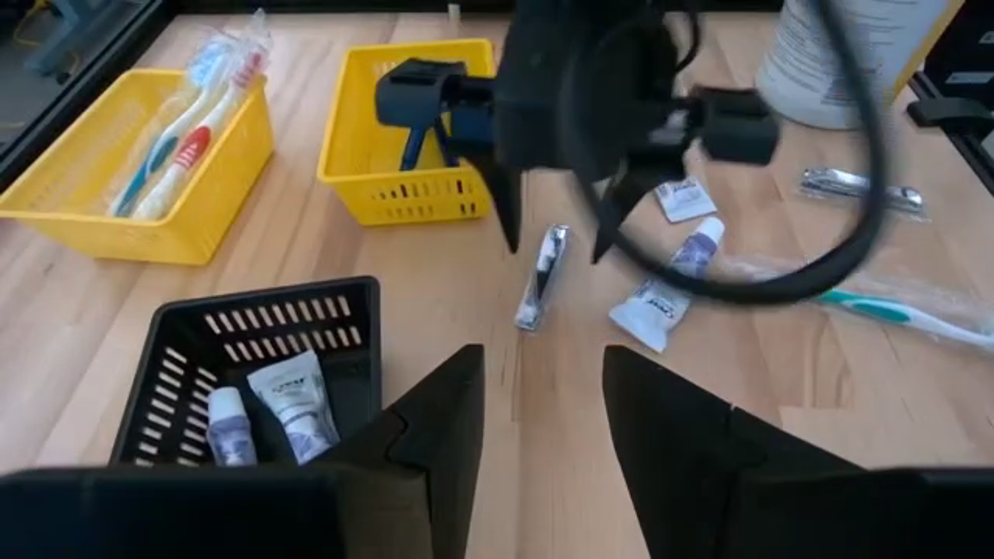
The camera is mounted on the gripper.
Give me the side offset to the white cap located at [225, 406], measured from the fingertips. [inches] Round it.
6 inches to the left
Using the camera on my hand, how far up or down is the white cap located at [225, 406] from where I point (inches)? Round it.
3 inches down
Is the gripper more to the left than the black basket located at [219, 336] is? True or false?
false
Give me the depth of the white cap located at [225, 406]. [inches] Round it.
10 inches
